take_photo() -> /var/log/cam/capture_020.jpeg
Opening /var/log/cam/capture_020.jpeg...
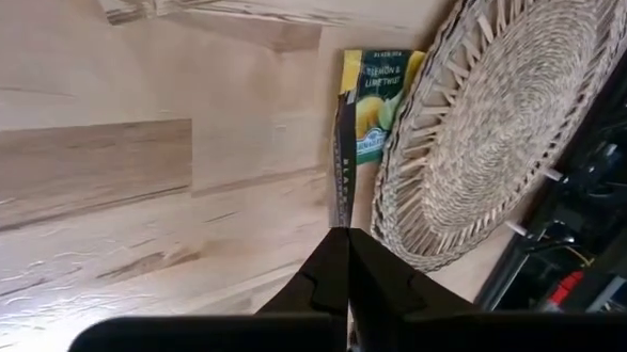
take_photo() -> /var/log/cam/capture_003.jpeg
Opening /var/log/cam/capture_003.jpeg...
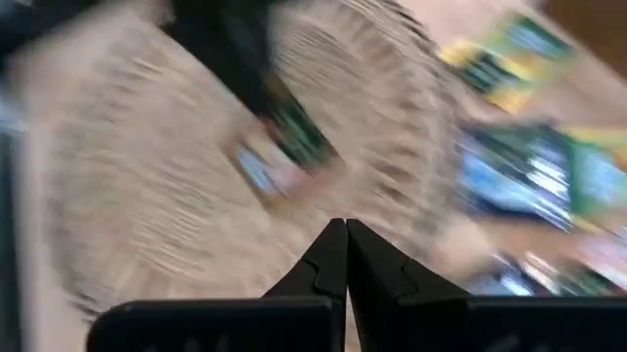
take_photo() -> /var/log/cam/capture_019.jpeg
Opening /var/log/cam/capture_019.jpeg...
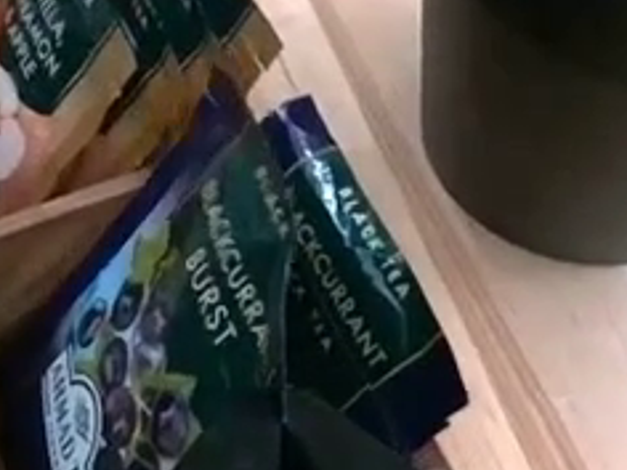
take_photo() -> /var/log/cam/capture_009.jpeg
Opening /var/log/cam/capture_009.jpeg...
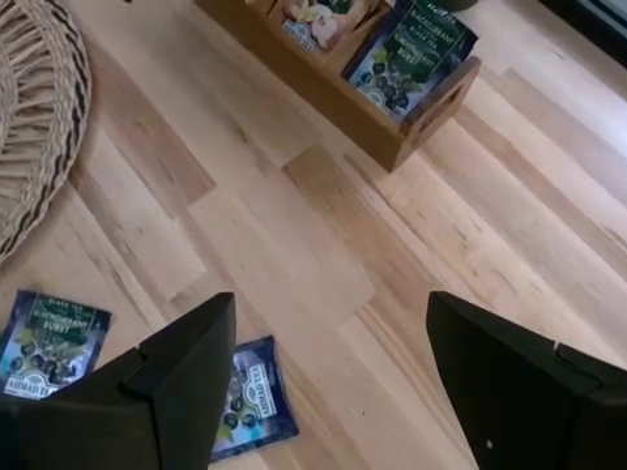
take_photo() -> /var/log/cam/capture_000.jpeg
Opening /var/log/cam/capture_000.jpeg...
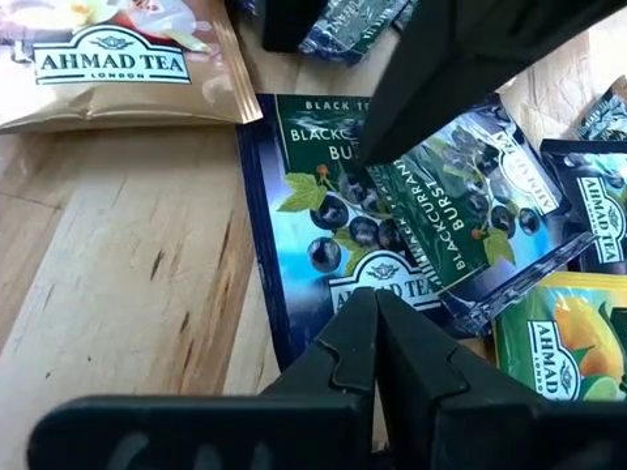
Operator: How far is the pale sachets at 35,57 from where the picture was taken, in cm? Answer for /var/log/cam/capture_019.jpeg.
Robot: 17.3 cm
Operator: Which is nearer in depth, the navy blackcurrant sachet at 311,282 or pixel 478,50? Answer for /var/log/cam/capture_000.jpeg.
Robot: pixel 478,50
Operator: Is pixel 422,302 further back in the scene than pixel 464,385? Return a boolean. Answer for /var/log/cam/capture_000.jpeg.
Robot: true
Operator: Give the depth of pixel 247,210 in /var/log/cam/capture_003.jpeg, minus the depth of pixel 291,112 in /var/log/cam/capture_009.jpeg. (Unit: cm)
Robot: -8.9 cm
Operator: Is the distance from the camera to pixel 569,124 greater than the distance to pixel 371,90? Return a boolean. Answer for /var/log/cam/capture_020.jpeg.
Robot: true
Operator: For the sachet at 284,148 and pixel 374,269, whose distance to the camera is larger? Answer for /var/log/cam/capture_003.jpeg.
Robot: the sachet at 284,148
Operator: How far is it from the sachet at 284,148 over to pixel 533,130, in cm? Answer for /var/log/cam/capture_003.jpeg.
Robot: 18.1 cm
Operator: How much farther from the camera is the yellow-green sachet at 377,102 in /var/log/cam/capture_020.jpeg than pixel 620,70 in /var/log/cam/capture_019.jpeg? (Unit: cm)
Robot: 6.9 cm
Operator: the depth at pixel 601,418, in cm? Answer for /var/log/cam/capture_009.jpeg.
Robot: 5.5 cm
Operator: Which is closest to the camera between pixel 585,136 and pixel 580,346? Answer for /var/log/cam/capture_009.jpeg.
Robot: pixel 580,346
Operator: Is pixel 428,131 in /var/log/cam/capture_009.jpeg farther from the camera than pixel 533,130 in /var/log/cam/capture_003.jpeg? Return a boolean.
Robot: true
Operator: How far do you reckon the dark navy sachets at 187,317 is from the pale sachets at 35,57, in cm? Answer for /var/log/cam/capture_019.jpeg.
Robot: 7.1 cm
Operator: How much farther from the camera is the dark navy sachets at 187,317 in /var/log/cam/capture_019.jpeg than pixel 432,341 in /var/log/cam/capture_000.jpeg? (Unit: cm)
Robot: 6.5 cm
